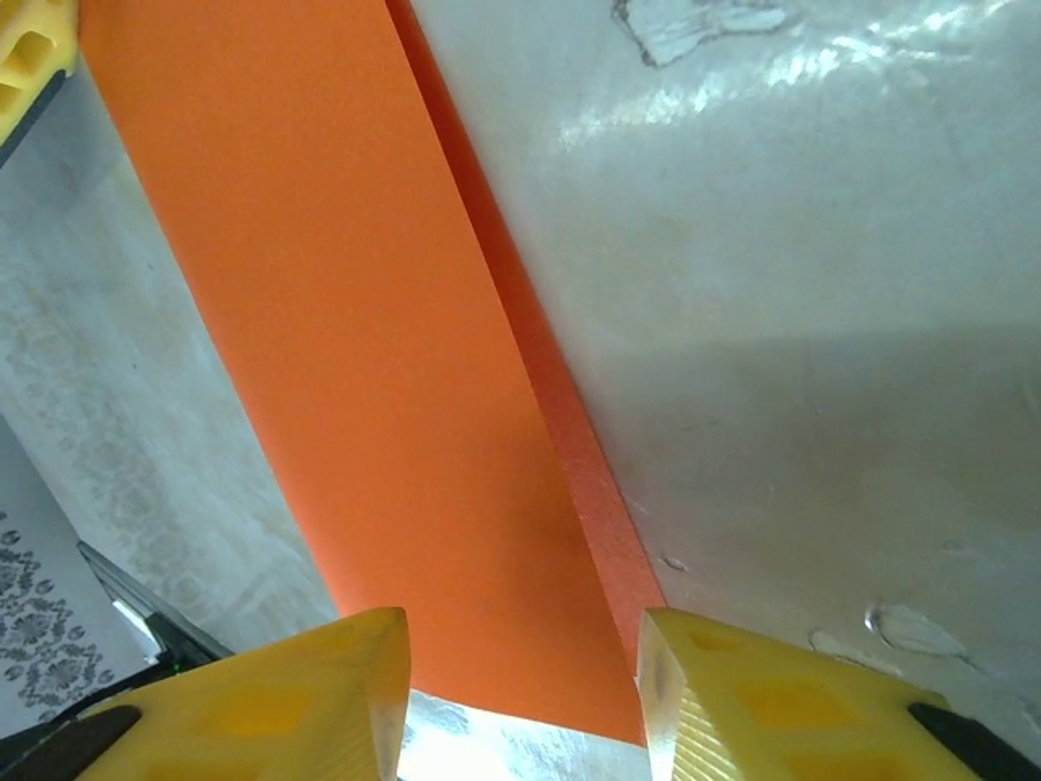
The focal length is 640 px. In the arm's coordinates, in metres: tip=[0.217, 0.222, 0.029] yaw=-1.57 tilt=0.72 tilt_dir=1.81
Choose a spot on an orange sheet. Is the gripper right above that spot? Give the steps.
Orange sheet: pixel (272, 121)
Going straight down, the gripper lands at: (596, 565)
Error right in the image ~ -0.071 m
Error up in the image ~ 0.060 m
Image right, in the arm's axes = (cos(yaw), sin(yaw)) = (cos(-1.57), sin(-1.57)) = (0.001, -1.000)
Image up, in the arm's axes = (-sin(yaw), cos(yaw)) = (1.000, 0.001)
Move = error right * image right + error up * image up = -0.071 * (0.001, -1.000) + 0.060 * (1.000, 0.001) = (0.060, 0.071) m
Goal = tip + move = (0.217, 0.222) + (0.060, 0.071) = (0.277, 0.293) m
Distance to move = sqrt(0.060**2 + 0.071**2) = 0.093 m
Lined up (within 0.02 m)? 0.093 >= 0.02, so no
